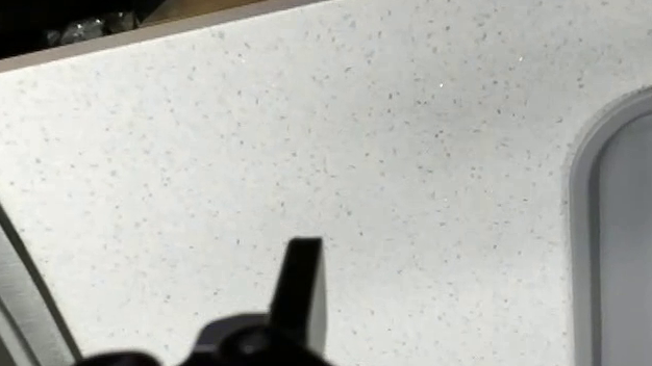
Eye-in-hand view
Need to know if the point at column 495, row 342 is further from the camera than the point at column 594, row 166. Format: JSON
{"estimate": true}
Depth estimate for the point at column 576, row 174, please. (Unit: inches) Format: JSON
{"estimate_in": 17}
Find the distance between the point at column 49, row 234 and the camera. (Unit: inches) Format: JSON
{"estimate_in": 19}
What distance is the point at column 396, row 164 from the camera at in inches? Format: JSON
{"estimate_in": 18}
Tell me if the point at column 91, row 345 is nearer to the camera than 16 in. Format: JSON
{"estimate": false}
